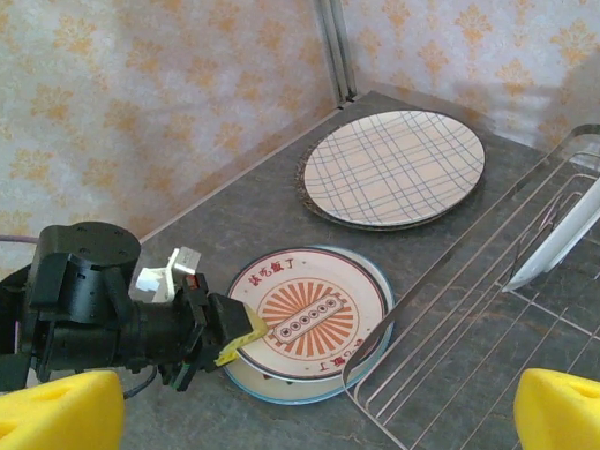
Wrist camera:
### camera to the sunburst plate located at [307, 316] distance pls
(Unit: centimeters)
about 49.8cm

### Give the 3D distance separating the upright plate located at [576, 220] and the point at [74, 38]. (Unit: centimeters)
about 62.6cm

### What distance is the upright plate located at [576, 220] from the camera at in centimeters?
about 34.1cm

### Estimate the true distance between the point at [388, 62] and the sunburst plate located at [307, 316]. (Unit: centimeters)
about 49.9cm

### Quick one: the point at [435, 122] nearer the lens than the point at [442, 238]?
nope

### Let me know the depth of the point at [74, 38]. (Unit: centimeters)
about 60.3cm

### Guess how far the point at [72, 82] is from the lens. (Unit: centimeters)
about 62.6cm

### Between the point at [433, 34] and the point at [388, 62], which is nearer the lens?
the point at [433, 34]

